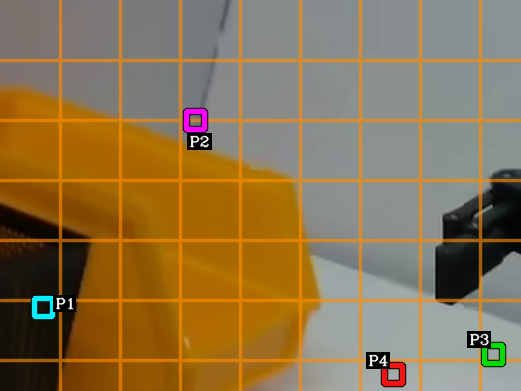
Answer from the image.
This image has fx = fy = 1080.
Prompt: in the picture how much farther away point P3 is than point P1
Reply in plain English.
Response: About 0.354 metres further away.

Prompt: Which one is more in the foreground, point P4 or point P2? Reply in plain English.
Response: Point P4 is the nearer one.

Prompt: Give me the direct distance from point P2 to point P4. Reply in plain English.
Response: It's about 0.352 metres.

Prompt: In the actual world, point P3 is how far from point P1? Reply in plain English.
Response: It's about 0.437 metres.

